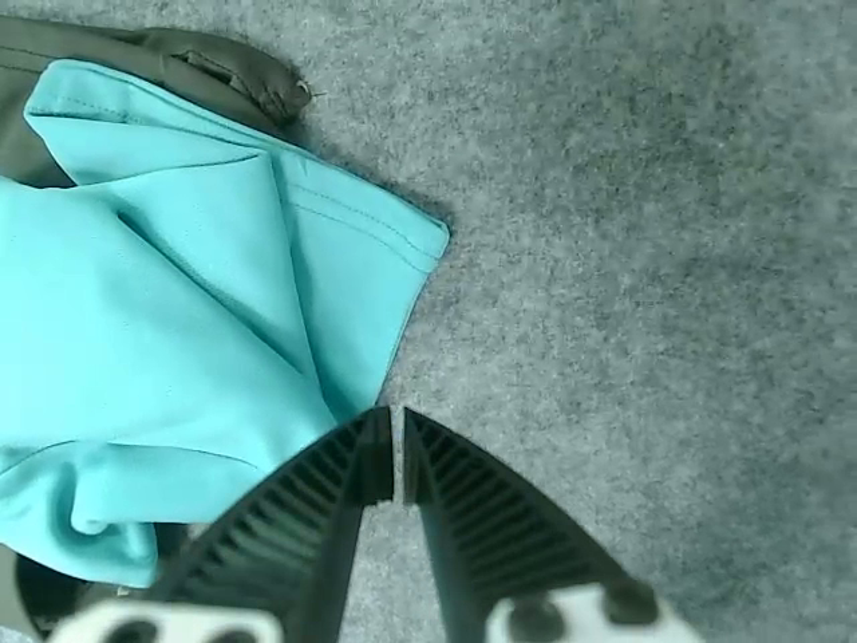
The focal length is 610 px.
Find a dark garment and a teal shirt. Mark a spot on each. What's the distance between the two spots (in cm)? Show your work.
Dark garment: at (221, 74), depth ≈ 17.8 cm
Teal shirt: at (206, 300), depth ≈ 17.4 cm
Offset across the image ≈ 6.6 cm
Depth offset = 17.8 − 17.4 = 0.4 cm
Distance = √(offset across the image² + depth offset²) = √(6.6² + 0.4²) = 6.6 cm
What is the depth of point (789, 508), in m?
0.198
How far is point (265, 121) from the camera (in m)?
0.181
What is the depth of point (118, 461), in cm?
17.9
